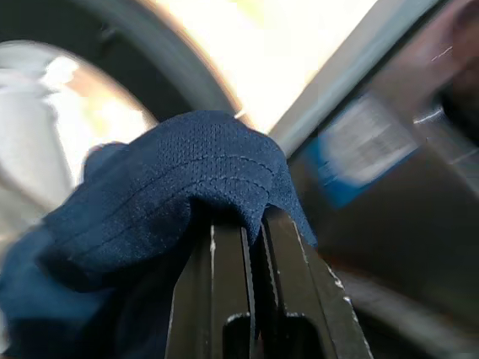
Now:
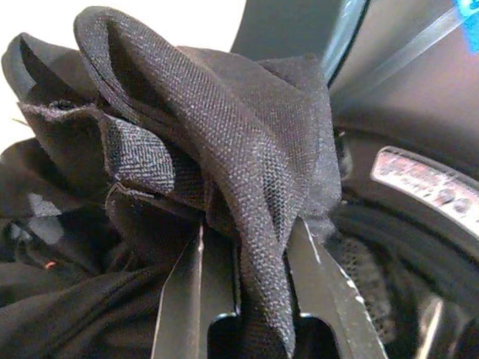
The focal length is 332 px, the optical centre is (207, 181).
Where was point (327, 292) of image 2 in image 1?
on the gripper
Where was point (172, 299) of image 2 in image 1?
on the gripper
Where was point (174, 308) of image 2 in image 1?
on the gripper
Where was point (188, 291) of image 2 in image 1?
on the gripper
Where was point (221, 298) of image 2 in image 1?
on the gripper
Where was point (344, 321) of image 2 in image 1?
on the gripper
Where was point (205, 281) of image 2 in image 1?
on the gripper
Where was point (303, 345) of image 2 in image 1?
on the gripper
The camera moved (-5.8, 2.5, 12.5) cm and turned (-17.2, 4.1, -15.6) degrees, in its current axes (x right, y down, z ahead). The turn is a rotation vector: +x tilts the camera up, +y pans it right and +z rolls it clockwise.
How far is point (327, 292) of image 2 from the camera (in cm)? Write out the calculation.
Match in image 1: it moves with the camera, so can't triangulate
Depth ≈ 7.7 cm
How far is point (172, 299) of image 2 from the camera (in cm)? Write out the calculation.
Match in image 1: it moves with the camera, so can't triangulate
Depth ≈ 7.5 cm
